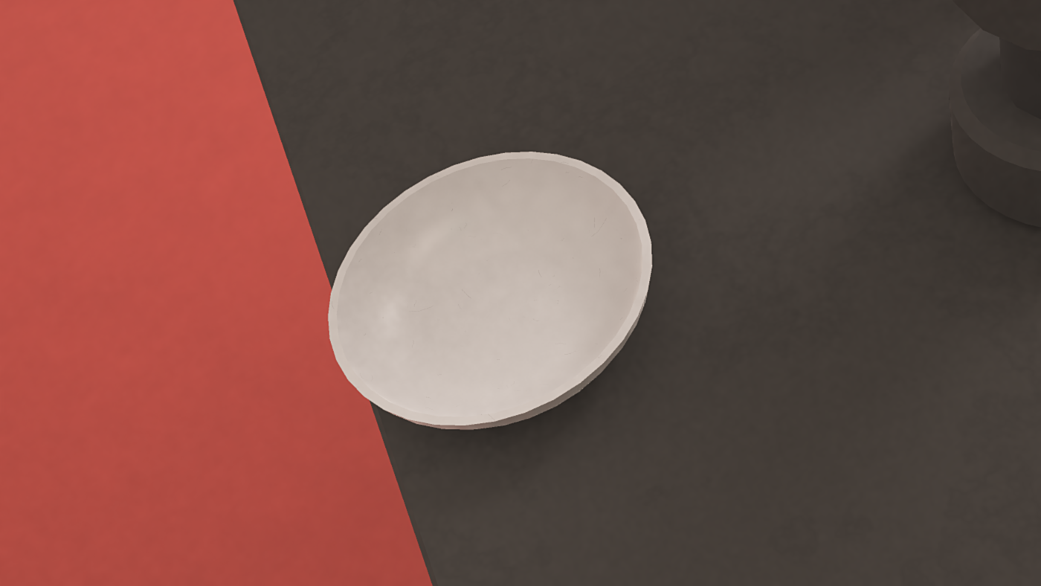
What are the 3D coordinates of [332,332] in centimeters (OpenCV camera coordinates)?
(-6.2, 1.3, 49.1)

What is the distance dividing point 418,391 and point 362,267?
0.167 feet

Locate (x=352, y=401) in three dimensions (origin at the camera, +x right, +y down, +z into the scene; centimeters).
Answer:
(-16.6, 10.8, 148.3)

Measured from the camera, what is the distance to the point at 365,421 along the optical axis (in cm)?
146.4

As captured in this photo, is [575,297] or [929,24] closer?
[575,297]

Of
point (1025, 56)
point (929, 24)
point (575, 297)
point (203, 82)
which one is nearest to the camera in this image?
point (1025, 56)

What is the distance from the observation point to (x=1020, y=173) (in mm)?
450

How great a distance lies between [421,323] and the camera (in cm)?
51.1

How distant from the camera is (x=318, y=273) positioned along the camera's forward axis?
1.60 metres

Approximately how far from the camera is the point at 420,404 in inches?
18.95

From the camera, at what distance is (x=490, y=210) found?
0.52 meters

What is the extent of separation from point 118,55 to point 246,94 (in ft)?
0.75

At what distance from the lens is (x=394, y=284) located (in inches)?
20.35

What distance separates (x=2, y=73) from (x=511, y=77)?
5.134 feet

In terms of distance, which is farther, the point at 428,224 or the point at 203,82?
the point at 203,82

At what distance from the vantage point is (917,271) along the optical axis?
0.47 metres

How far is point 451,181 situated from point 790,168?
11.7cm

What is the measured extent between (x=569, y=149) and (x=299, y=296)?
1.07 metres

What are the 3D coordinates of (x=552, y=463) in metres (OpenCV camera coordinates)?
(0.010, 0.053, 0.469)

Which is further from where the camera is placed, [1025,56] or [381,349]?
[381,349]

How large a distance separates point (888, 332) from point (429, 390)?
0.15 meters

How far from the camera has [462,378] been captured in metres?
0.49

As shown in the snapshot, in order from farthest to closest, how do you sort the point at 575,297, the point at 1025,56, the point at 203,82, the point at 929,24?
the point at 203,82
the point at 929,24
the point at 575,297
the point at 1025,56
